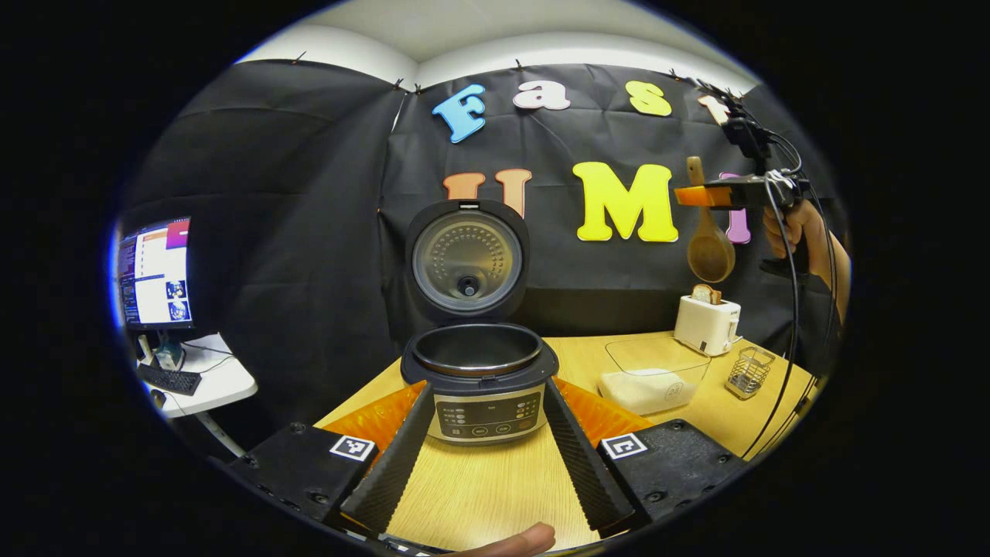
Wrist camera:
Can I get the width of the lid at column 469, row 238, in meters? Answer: 0.206m
